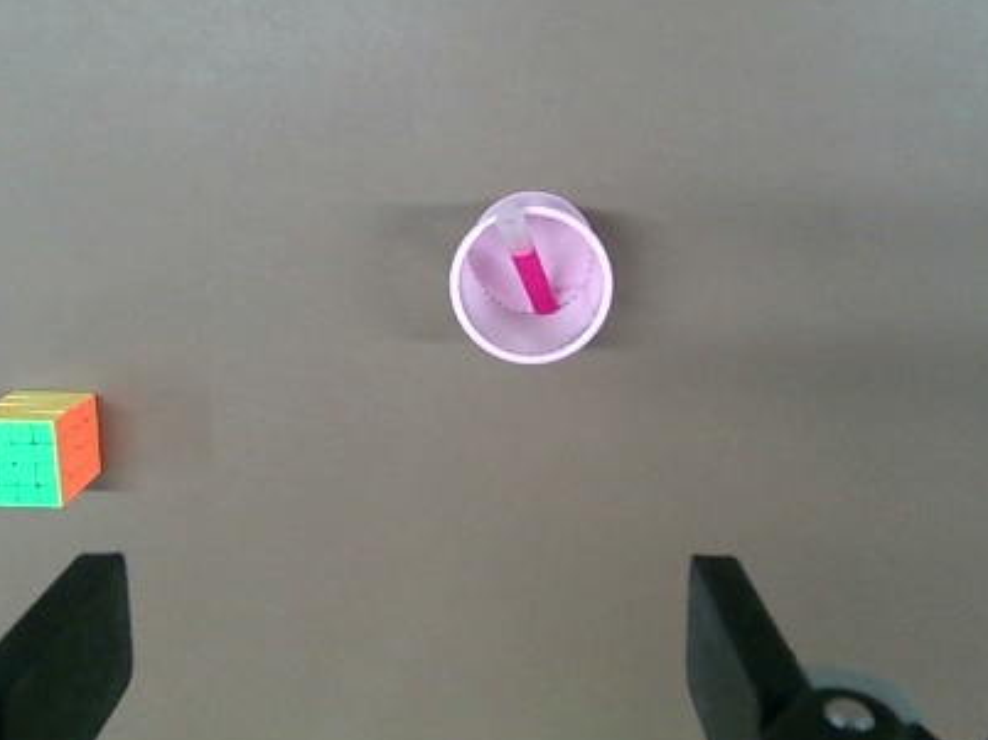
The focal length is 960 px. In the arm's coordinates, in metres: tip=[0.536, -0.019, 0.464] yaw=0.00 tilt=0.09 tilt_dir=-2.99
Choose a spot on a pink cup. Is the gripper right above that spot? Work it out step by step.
Pink cup: pixel (497, 318)
Going straight down, the gripper lands at: (519, 279)
Offset right in the picture: about -0.012 m
Offset up in the picture: about -0.019 m
Picture right, in the arm's axes = (cos(yaw), sin(yaw)) = (cos(0.00), sin(0.00)) = (1.000, 0.000)
Picture up, in the arm's axes = (-sin(yaw), cos(yaw)) = (0.000, 1.000)
Move = offset right * picture right + offset up * picture up = -0.012 * (1.000, 0.000) + (-0.019) * (0.000, 1.000) = (-0.012, -0.019) m
New position = tip + move = (0.536, -0.019) + (-0.012, -0.019) = (0.524, -0.038) m
Length of the move = sqrt((-0.012)^2 + (-0.019)^2) = 0.022 m
Lined up (within 0.02 m)? 0.022 >= 0.02, so no
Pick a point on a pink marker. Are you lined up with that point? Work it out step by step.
Pink marker: pixel (514, 222)
Going straight down, the gripper lands at: (519, 279)
Offset right in the picture: about 0.002 m
Offset up in the picture: about 0.045 m
Picture right, in the arm's axes = (cos(yaw), sin(yaw)) = (cos(0.00), sin(0.00)) = (1.000, 0.000)
Picture up, in the arm's axes = (-sin(yaw), cos(yaw)) = (0.000, 1.000)
Move = offset right * picture right + offset up * picture up = 0.002 * (1.000, 0.000) + 0.045 * (0.000, 1.000) = (0.002, 0.045) m
New position = tip + move = (0.536, -0.019) + (0.002, 0.045) = (0.538, 0.026) m
Length of the move = sqrt(0.002^2 + 0.045^2) = 0.045 m
Lined up (within 0.02 m)? 0.045 >= 0.02, so no
